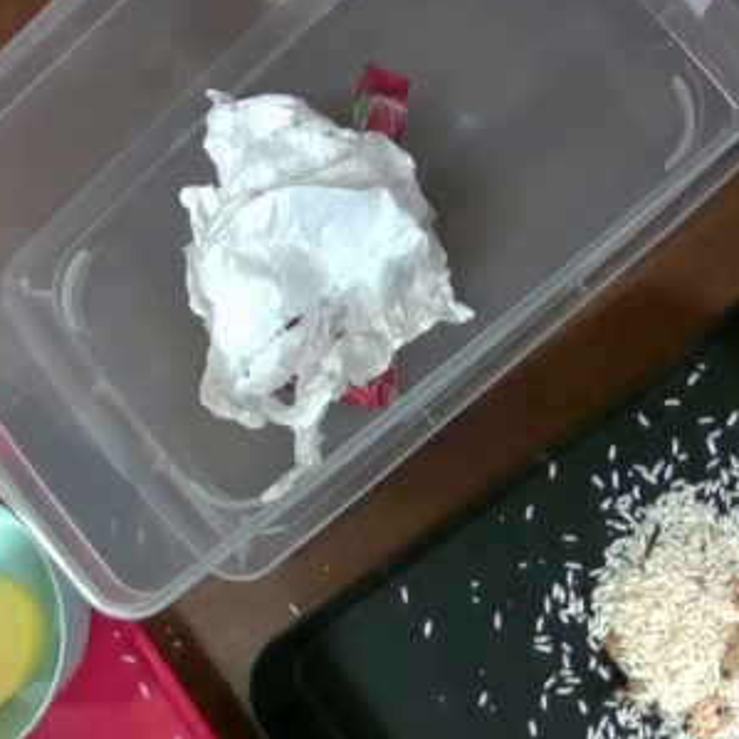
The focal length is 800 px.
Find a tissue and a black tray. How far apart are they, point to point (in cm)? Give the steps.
Tissue: pixel (315, 253), depth ≈ 31.3 cm
Black tray: pixel (376, 722), depth ≈ 35.0 cm
Offset across the image ≈ 19.8 cm
Depth offset = 35.0 − 31.3 = 3.7 cm
Distance = √(offset across the image² + depth offset²) = √(19.8² + 3.7²) = 20.1 cm
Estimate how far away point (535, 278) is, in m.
0.34
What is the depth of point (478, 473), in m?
0.35
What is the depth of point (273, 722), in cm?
33.3
